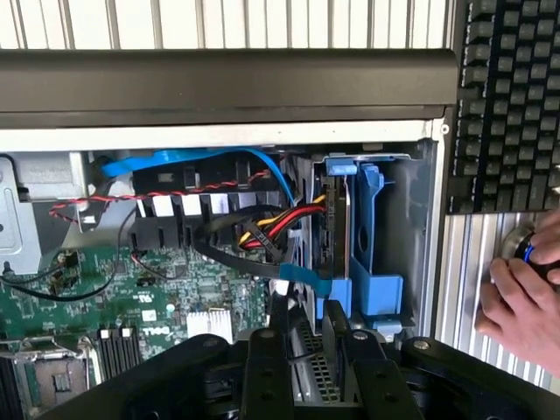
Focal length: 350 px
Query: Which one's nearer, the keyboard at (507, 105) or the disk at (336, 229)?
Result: Closer: the disk
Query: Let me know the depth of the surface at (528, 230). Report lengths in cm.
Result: The surface at (528, 230) sits about 39.3 centimeters away.
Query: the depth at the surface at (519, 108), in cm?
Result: Looks like 33.0 centimeters.
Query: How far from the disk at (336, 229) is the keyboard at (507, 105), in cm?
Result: approx 24.1 centimeters
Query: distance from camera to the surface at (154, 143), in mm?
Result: About 173 millimeters from the camera.
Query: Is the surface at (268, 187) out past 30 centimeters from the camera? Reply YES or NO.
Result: NO
